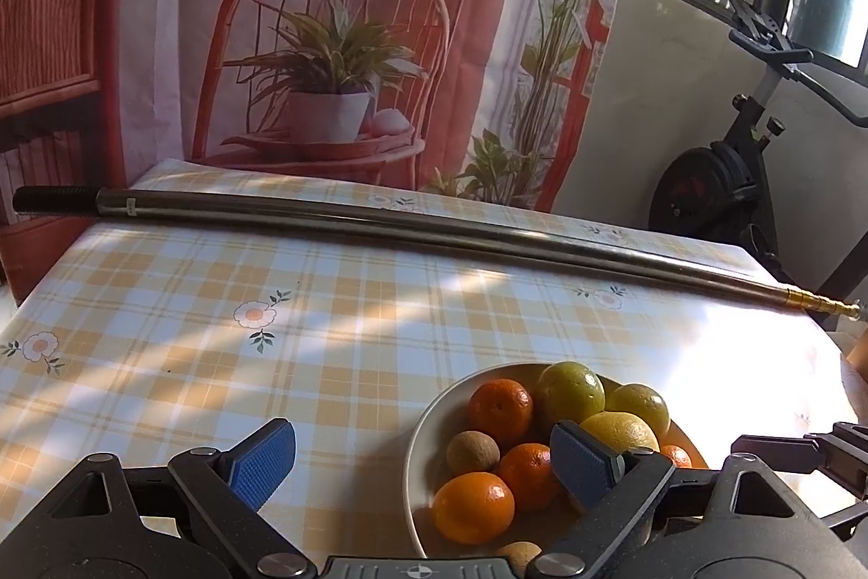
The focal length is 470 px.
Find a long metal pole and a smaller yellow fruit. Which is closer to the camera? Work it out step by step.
Long metal pole: at (347, 222), depth ≈ 42.3 cm
Smaller yellow fruit: at (473, 450), depth ≈ 23.4 cm
Compare the depths: 23.4 < 42.3
Closer to the camera: smaller yellow fruit
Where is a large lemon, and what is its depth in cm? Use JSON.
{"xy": [619, 429], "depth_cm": 21.5}
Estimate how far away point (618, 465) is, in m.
0.099
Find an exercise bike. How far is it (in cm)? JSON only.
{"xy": [711, 193], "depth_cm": 117.3}
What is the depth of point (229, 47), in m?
0.517
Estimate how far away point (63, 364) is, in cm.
24.7
